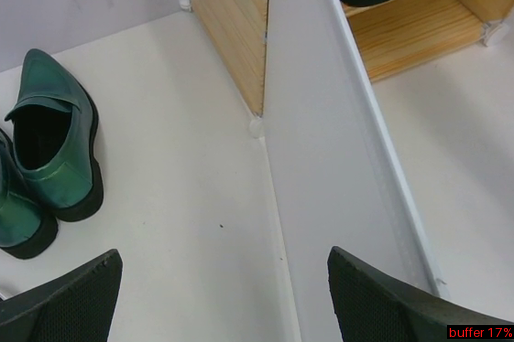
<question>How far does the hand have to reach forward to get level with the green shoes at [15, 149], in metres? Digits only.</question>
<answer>0.249</answer>
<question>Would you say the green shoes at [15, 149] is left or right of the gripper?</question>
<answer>left</answer>
